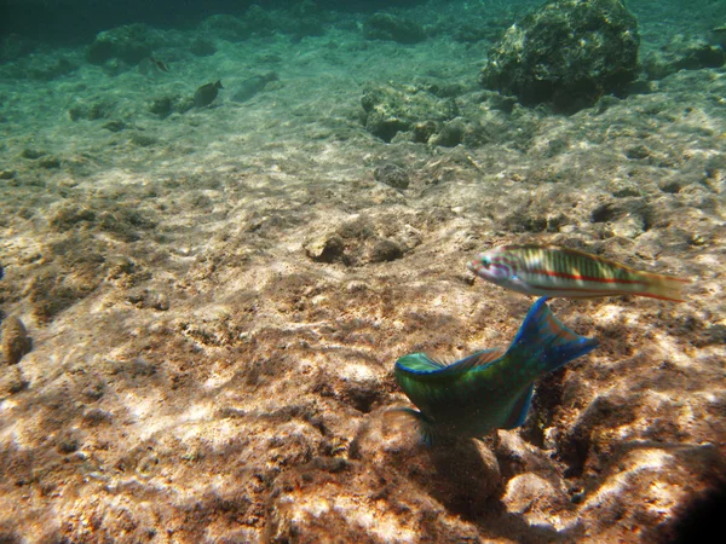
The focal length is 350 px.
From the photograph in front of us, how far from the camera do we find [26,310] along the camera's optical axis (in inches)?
140

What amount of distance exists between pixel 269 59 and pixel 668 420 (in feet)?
75.5

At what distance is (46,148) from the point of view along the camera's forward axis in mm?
8906

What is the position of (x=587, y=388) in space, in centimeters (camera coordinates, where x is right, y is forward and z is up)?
(156, 243, -81)

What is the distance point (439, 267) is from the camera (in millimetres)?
3541

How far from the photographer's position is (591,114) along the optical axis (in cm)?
803

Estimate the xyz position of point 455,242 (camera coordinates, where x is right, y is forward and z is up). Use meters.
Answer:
(1.04, 3.91, 0.33)

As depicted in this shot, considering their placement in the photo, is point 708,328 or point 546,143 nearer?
point 708,328

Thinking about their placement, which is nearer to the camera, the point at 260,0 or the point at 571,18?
the point at 571,18

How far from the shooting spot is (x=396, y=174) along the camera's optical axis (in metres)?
6.09

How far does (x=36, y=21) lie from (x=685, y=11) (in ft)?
131

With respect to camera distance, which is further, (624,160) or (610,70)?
(610,70)

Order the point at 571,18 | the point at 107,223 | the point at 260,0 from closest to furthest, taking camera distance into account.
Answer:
1. the point at 107,223
2. the point at 571,18
3. the point at 260,0

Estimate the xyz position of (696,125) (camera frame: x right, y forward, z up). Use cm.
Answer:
(645, 677, 285)

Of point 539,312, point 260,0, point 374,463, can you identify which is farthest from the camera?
point 260,0

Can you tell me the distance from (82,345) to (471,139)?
7.65m

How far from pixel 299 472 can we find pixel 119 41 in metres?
27.4

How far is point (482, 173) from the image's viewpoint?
623 centimetres

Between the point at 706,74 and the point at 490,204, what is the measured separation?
31.8 feet

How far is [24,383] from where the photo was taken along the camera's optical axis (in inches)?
112

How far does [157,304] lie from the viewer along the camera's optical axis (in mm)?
3561

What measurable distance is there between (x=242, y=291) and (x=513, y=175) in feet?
16.2

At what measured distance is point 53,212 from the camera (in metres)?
4.59
